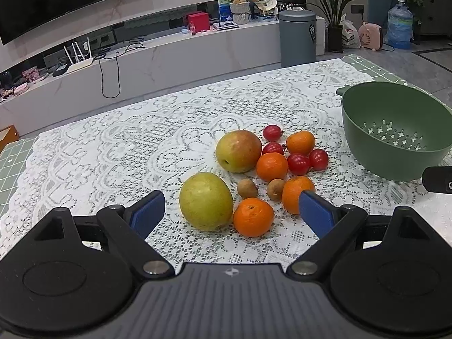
[request] Horizontal direction for moving the grey bin near (298, 37) to the TV console near (162, 59)? (left/right)
[reply] left
[request] In the picture, would the green pear near (205, 201) be moved right or left to get to the empty green colander near (396, 129)?
[reply] right
[request] Looking at the empty green colander near (396, 129), would the green pear near (205, 201) have to come closer to the camera or go farther from it to end up there?
[reply] farther
